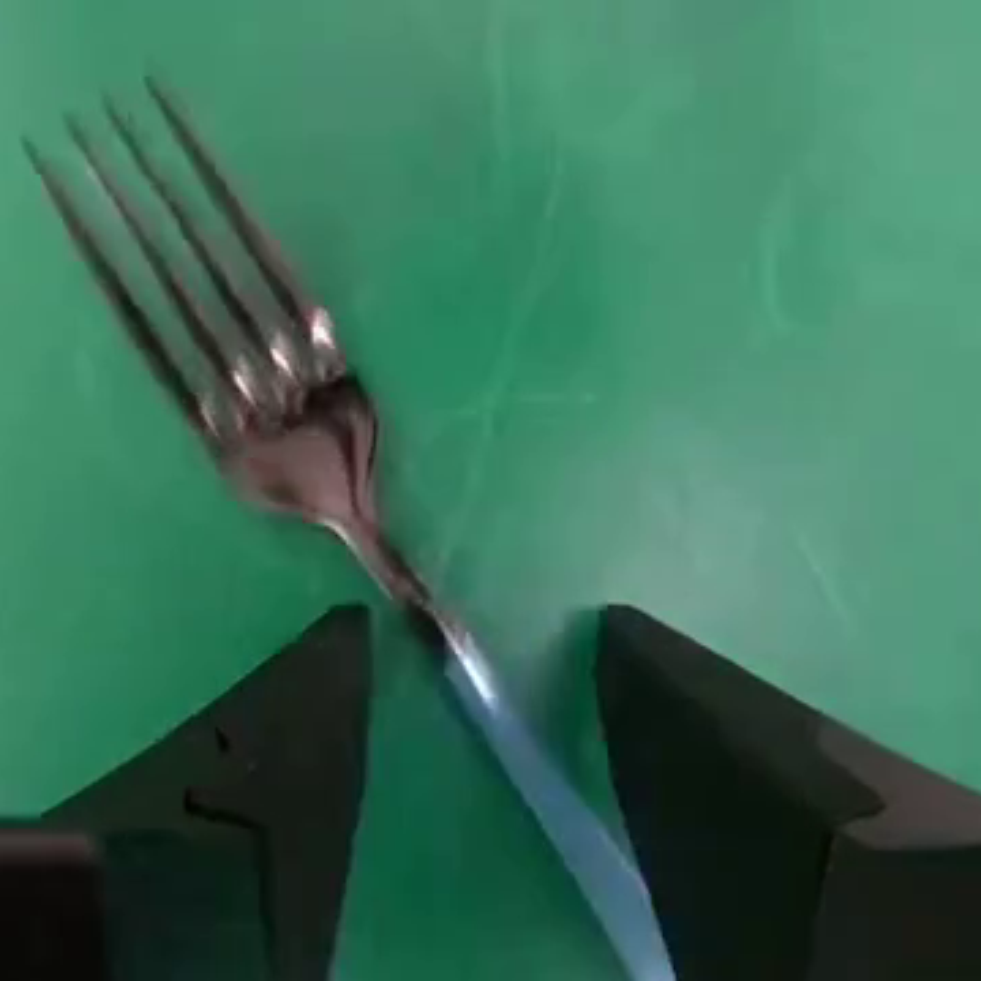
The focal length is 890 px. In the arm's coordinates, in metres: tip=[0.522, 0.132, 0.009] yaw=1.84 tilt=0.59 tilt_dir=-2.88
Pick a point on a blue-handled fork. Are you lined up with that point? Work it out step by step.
Blue-handled fork: at (333, 491)
Going straight down, the gripper lands at: (484, 646)
Error right in the image ≈ -0.019 m
Error up in the image ≈ 0.019 m
Image right, in the arm's axes = (cos(yaw), sin(yaw)) = (cos(1.84), sin(1.84)) = (-0.266, 0.964)
Image up, in the arm's axes = (-sin(yaw), cos(yaw)) = (-0.964, -0.266)
Move = error right × image right + error up × image up = -0.019 × (-0.266, 0.964) + 0.019 × (-0.964, -0.266) = (-0.013, -0.023) m
Goal = tip + move = (0.522, 0.132) + (-0.013, -0.023) = (0.509, 0.109) m
Length of the move = √((-0.013)² + (-0.023)²) = 0.026 m
Lined up (within 0.02 m)? 0.026 ≥ 0.02, so no
